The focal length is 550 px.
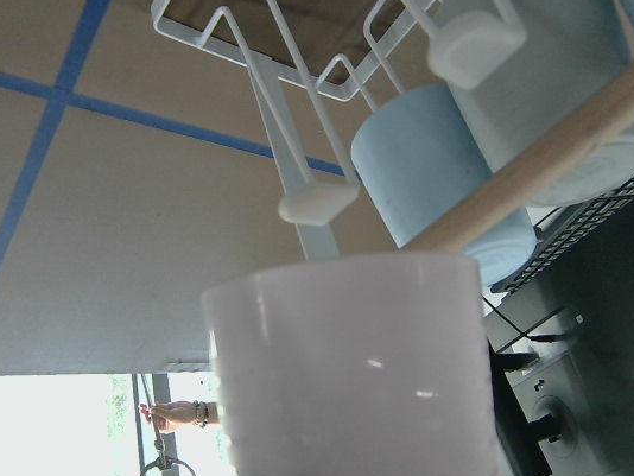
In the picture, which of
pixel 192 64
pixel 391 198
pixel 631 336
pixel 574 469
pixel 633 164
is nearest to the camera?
pixel 633 164

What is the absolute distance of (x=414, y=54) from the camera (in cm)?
34.6

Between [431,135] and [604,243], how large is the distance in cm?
41.1

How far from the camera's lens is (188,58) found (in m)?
0.305

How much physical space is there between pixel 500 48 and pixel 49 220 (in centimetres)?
34.9

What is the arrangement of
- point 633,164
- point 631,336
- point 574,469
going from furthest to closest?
point 574,469 > point 631,336 > point 633,164

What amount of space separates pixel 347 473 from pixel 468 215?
0.339 feet

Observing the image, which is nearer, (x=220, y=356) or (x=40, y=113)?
(x=220, y=356)

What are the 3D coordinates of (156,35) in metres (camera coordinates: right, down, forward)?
(-0.085, -0.107, 0.287)

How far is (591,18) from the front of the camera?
19.0 centimetres

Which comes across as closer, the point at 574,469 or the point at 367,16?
the point at 367,16

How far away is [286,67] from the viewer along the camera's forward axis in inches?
12.86

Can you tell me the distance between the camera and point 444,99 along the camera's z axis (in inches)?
10.04

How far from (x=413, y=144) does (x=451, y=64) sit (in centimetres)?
11.3

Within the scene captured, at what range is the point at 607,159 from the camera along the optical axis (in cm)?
19.2

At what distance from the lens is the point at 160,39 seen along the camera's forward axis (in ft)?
0.953

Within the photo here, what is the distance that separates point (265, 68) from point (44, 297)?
303 mm

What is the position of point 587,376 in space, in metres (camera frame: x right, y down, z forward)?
(0.287, 0.147, 0.586)

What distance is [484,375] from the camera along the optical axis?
0.120 meters

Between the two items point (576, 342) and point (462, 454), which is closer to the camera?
point (462, 454)

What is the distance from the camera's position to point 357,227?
1.676 feet

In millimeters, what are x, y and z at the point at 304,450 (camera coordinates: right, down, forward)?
(-2, 40, 104)
